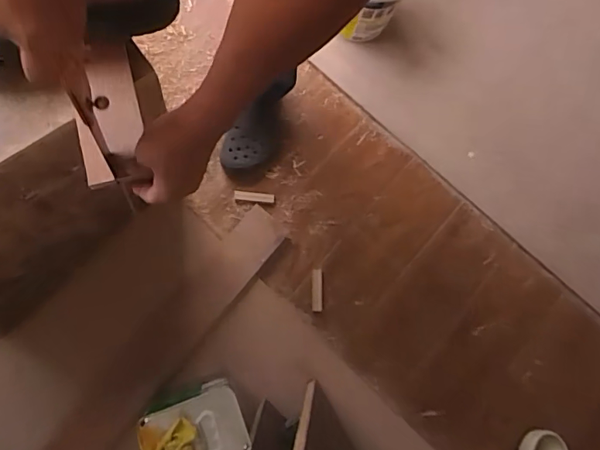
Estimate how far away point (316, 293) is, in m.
1.02
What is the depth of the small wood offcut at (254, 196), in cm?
106.1
